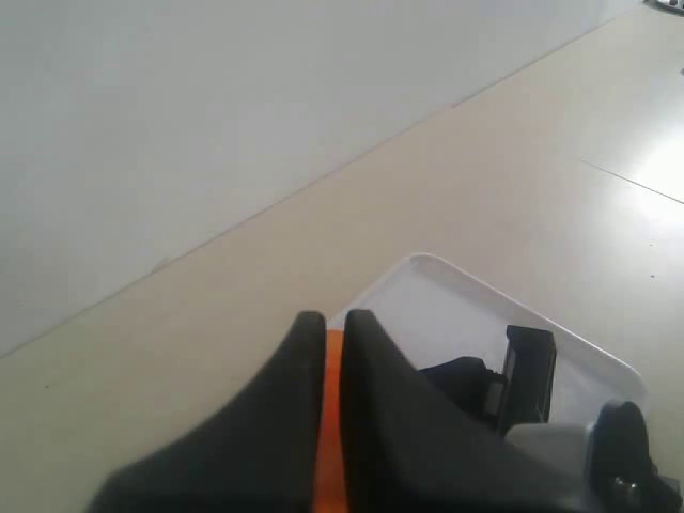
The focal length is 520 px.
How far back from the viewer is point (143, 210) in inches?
18.81

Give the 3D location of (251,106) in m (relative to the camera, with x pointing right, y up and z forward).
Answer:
(-0.086, 0.123, 0.513)

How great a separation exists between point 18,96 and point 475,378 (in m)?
0.34

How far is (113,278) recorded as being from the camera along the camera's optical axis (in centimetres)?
49.1

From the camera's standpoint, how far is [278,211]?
603 millimetres

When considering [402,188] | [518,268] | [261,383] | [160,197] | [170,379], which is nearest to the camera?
[261,383]

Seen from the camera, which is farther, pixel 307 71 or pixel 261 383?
pixel 307 71

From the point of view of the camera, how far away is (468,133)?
0.77 m

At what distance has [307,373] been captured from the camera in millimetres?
88

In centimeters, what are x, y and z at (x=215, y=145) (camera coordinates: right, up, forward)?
(-11.9, 8.3, 50.3)

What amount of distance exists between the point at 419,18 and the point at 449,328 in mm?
380

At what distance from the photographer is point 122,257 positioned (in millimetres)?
486

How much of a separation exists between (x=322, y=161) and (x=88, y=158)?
0.963 feet

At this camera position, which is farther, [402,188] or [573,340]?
[402,188]

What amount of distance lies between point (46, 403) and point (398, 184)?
1.427 ft

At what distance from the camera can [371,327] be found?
0.351 ft

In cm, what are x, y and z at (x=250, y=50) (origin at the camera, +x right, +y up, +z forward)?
(-8.0, 16.3, 47.4)

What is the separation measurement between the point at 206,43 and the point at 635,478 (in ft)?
1.35

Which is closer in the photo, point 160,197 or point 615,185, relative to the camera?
point 160,197

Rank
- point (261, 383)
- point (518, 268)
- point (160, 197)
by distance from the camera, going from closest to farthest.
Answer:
point (261, 383)
point (160, 197)
point (518, 268)

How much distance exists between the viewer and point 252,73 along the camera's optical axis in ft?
1.61

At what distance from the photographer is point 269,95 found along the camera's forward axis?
523 mm

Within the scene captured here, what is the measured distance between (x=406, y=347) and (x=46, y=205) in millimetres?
315
